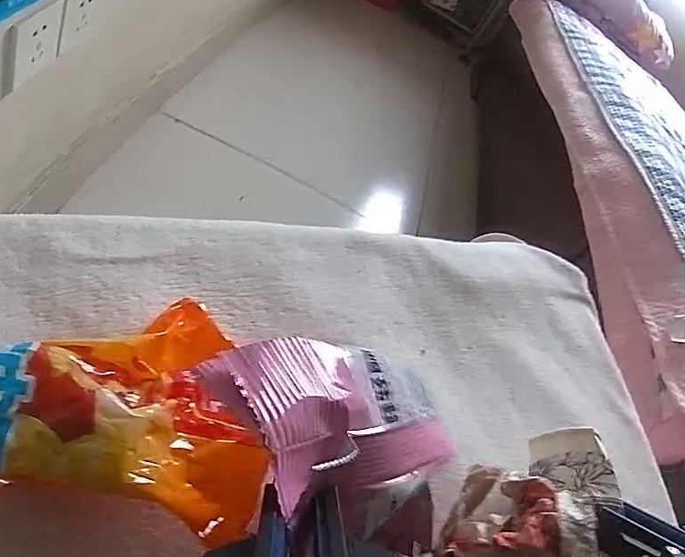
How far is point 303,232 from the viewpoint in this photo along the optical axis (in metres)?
0.306

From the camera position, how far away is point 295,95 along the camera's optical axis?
130.5 cm

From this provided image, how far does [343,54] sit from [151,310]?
1531 mm

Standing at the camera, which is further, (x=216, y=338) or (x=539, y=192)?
(x=539, y=192)

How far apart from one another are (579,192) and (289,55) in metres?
0.939

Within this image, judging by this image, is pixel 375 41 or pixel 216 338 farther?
pixel 375 41

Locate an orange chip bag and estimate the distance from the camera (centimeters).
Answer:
(83,429), 13.8 centimeters

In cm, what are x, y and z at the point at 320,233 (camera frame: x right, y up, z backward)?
(-1.2, 2.6, -31.1)

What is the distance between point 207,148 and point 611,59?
101.7 cm

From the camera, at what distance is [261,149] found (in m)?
1.109

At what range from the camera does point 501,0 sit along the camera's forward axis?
74.37 inches

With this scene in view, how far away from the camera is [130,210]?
85.1cm

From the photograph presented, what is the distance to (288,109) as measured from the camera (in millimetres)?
1247

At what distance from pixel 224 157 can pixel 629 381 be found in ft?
2.672

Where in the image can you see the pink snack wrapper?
(335, 407)

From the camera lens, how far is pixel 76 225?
0.238 metres

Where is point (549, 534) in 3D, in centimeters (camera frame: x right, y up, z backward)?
(7.5, -8.7, -16.9)

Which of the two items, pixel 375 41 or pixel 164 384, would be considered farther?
pixel 375 41

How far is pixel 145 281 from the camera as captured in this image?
0.780ft
